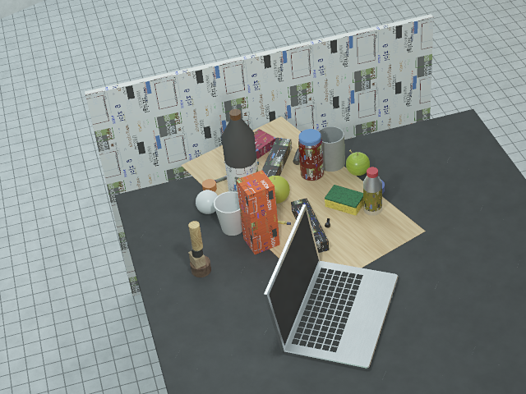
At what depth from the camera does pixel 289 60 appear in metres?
3.311

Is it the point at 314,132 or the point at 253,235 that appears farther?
the point at 314,132

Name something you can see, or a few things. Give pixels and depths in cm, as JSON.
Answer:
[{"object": "cup", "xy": [228, 213], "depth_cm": 277.3}, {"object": "bottle", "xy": [238, 149], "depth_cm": 276.9}]

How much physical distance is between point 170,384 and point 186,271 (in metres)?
0.374

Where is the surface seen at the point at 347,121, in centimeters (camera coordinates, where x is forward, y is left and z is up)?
(353.5, -28.4, 25.3)

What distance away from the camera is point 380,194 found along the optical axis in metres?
2.820

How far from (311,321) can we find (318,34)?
2626 millimetres

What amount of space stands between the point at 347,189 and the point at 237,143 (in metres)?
0.351

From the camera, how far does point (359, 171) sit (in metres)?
2.956

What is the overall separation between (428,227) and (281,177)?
426 mm

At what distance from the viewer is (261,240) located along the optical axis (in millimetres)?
2761

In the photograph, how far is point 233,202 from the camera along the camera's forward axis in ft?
9.358

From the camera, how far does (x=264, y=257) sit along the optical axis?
2.774 m

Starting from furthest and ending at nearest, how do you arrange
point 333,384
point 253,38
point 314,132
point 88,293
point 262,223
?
point 253,38 > point 88,293 > point 314,132 > point 262,223 > point 333,384

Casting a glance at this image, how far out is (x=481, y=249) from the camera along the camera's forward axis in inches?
107.66

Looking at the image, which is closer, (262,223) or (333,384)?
(333,384)

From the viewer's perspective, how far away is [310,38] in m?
4.940

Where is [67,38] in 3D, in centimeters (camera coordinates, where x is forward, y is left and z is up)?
(511.2, 95.0, 77.4)
